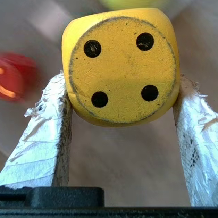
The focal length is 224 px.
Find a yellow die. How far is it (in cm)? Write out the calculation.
Pixel: (121, 66)
Edges: (64, 76), (179, 60)
Size in pixels = sqrt((179 - 64)^2 + (76 - 60)^2) = 116 px
Actual size: about 5.4 cm
Depth = focal length * actual size / size in pixels = 224 * 5.4 / 116 = 10.4 cm
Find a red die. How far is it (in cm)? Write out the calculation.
Pixel: (8, 75)
Edges: (10, 52), (11, 101)
Size in pixels = sqrt((11 - 10)^2 + (101 - 52)^2) = 49 px
Actual size: about 6.3 cm
Depth = focal length * actual size / size in pixels = 224 * 6.3 / 49 = 28.8 cm
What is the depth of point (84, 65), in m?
0.105
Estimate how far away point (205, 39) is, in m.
0.274
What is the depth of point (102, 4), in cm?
28.2
